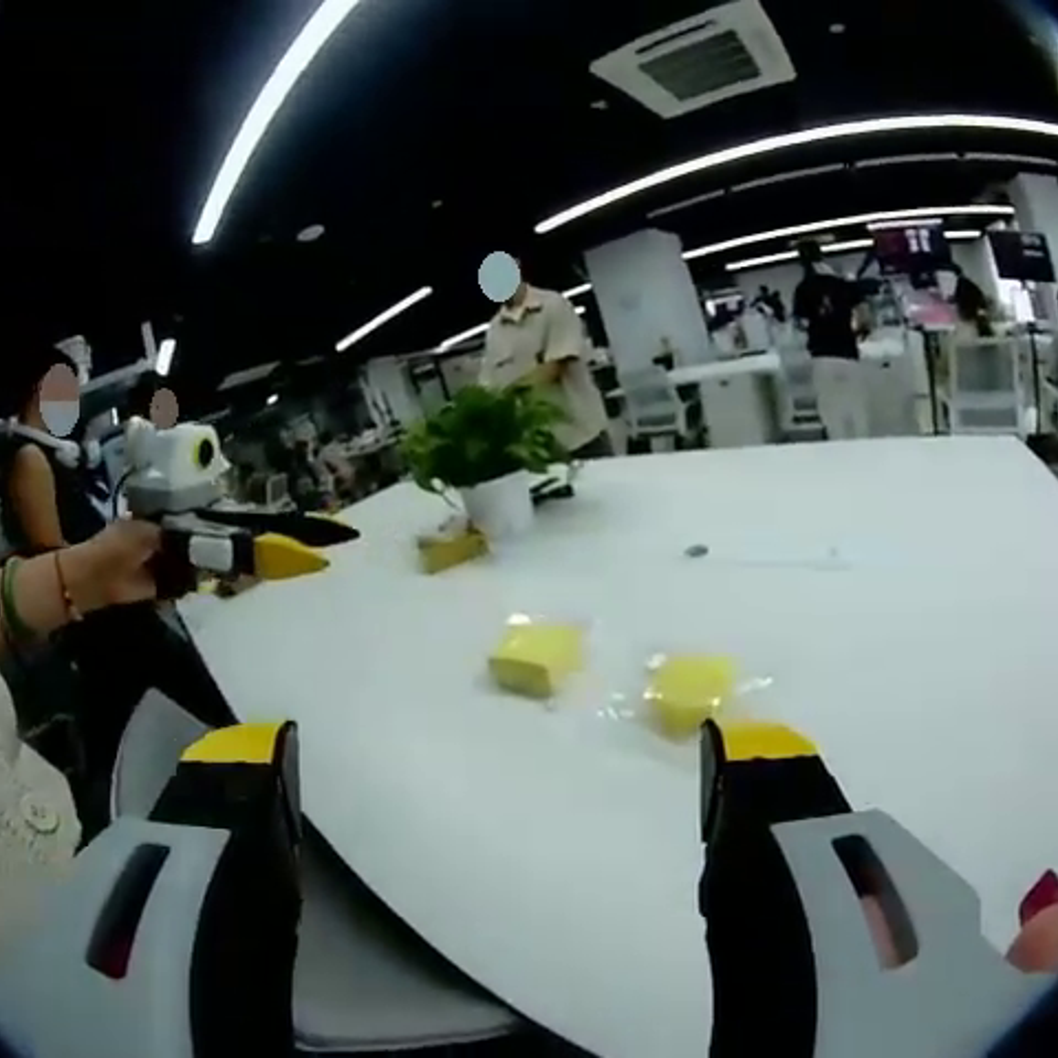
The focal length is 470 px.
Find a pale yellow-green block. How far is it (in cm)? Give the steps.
Position in the image: (534, 660)
Edges: (492, 655), (580, 664)
Size in pixels = sqrt((580 - 492)^2 + (664 - 655)^2) = 88 px
Actual size ≈ 9.5 cm
Distance = focal length * actual size / size in pixels = 470 * 9.5 / 88 = 50.7 cm
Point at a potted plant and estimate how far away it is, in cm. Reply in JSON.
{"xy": [477, 450], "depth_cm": 86.6}
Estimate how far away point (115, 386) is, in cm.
171.9
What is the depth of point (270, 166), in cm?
206.4
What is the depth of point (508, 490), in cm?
94.9
